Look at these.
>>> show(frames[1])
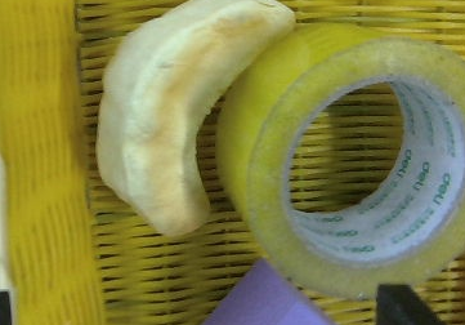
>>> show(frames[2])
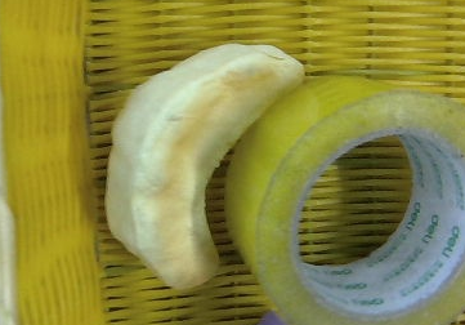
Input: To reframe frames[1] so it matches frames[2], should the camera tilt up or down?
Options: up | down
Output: up
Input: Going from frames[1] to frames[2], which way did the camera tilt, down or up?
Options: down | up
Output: up
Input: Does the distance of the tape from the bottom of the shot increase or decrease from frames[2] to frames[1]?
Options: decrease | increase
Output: increase
